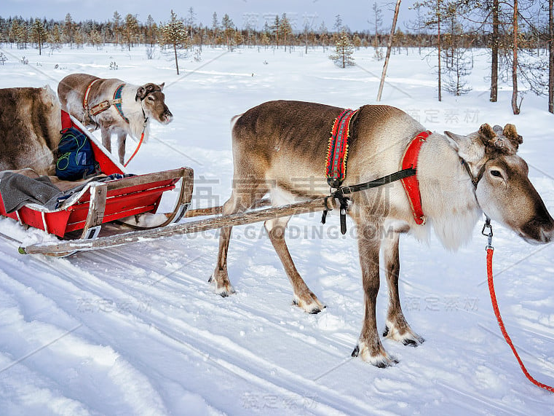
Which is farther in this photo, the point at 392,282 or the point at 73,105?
the point at 73,105

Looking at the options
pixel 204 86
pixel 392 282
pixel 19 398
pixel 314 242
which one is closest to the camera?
pixel 19 398

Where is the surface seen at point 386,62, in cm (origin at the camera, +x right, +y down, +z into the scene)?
(390, -520, 1638)

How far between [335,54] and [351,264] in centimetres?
3116

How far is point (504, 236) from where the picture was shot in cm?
526

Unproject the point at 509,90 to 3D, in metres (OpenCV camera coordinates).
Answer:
(10.33, -5.21, 20.36)

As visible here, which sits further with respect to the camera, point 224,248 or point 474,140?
point 224,248

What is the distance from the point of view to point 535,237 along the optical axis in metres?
2.50

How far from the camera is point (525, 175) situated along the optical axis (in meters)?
2.58

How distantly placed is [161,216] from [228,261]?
2.66 ft

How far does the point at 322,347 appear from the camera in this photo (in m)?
3.14

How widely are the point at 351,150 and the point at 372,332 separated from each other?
1.27 m

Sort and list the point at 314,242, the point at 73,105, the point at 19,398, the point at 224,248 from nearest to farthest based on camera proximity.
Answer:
the point at 19,398
the point at 224,248
the point at 314,242
the point at 73,105

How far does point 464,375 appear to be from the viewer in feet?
9.13

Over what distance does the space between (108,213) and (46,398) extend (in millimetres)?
2161

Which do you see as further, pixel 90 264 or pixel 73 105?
pixel 73 105

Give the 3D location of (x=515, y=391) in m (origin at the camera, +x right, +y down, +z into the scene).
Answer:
(1.36, 1.05, 2.61)

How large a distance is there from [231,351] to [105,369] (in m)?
0.78

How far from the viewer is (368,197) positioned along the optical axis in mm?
3134

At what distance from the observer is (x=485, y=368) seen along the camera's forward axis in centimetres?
282

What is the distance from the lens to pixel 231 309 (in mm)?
3633

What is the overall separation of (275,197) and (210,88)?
18207 mm

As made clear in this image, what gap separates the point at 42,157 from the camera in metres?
5.50
